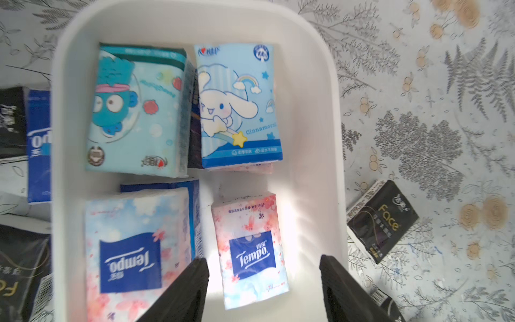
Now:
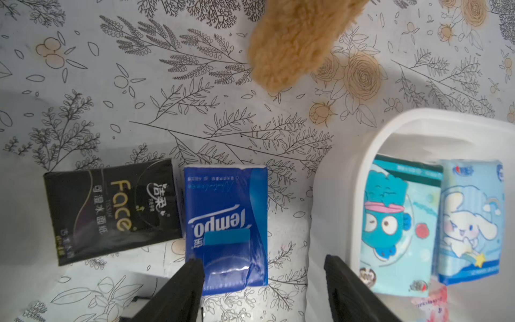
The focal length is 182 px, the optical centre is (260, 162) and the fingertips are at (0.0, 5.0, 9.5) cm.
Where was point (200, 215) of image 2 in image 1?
[38, 129]
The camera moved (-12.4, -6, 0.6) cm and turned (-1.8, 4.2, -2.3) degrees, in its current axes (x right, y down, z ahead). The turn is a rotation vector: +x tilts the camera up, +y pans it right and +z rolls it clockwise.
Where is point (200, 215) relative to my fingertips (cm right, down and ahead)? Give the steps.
In image 1: (38, 129)
Lens distortion: small
Without the rotation = (38, 129) rotated by (1.8, -4.2, 2.3) degrees = (1, 109)
Disparity in x = 1 − 200 = -199 px
Pixels from centre = 1 − 260 = -259 px
Depth = (focal length × move right − pixels from centre × move ahead) ÷ disparity = (182 × (-12.4) − (-259) × 0.6) ÷ (-199) = (-2256.8 − (-155.4)) ÷ (-199) = -2101.4 ÷ (-199) = 10.6 cm
Right of the camera ≈ -3.5 cm
Down from the camera ≈ 2.9 cm
From the fingertips = (right, down, depth) − fingertips = (-3.5, 2.9, 10.6) − (0.0, 5.0, 9.5) = (-3.5, -2.1, 1.1) cm
Would closing now pinch that exact spot? no
